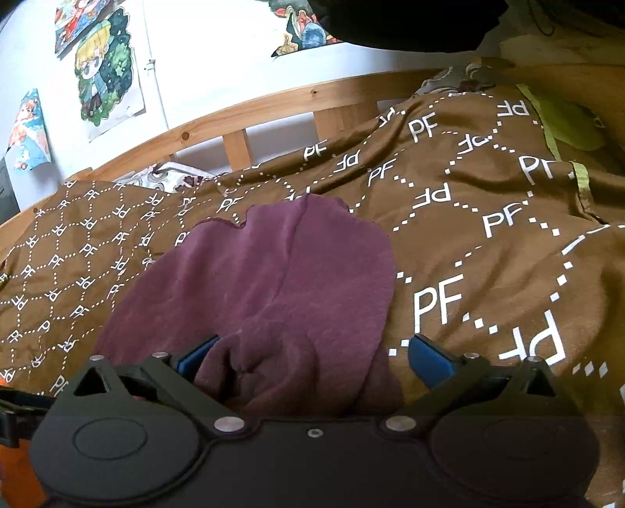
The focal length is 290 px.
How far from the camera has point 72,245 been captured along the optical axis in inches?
15.38

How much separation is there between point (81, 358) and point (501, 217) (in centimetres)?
40.7

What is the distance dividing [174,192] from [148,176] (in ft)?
0.341

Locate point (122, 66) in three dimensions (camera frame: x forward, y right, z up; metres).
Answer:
(0.485, -0.500, 0.527)

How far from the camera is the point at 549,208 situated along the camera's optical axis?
0.139 metres

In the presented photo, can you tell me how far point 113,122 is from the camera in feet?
1.874

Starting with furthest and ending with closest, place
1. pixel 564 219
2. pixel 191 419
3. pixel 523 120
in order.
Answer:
pixel 523 120
pixel 564 219
pixel 191 419

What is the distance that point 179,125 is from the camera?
20.41 inches

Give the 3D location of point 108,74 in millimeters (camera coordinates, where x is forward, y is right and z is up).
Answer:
(494, -556, 525)

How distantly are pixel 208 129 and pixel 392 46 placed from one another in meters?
0.399

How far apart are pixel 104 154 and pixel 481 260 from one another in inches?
35.65

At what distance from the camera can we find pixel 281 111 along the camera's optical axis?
0.481m

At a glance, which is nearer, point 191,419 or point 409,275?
point 191,419

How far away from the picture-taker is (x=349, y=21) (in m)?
0.228

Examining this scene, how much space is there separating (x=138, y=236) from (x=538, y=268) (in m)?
0.497

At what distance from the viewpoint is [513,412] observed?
53 millimetres

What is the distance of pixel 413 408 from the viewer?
0.204 ft

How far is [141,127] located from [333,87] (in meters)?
0.494

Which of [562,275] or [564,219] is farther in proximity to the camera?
[564,219]

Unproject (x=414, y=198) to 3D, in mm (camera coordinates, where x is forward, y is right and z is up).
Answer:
(230, 81, 60)

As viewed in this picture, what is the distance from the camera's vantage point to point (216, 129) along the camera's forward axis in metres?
0.511

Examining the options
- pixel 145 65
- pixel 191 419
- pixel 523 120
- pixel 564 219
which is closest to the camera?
pixel 191 419

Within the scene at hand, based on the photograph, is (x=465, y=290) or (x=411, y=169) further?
(x=411, y=169)
